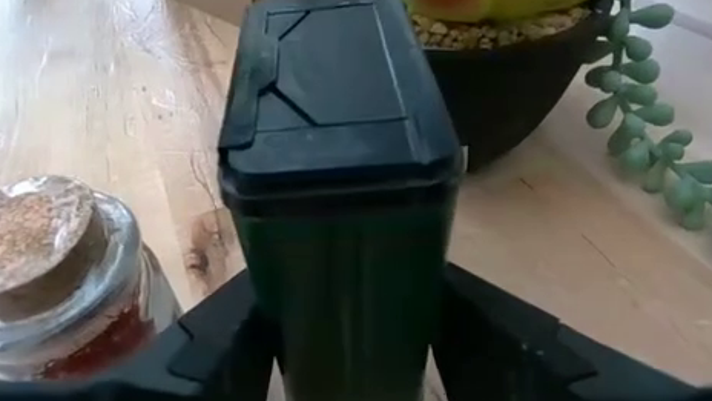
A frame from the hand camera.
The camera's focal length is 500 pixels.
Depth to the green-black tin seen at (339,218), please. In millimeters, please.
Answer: About 67 millimeters.
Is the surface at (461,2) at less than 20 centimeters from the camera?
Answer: Yes.
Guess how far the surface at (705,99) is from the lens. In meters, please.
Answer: About 0.212 meters.
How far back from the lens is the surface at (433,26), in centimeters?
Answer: About 13.1 centimeters.
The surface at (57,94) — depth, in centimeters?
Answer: About 22.9 centimeters.
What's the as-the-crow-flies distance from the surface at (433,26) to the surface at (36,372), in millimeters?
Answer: About 118 millimeters.
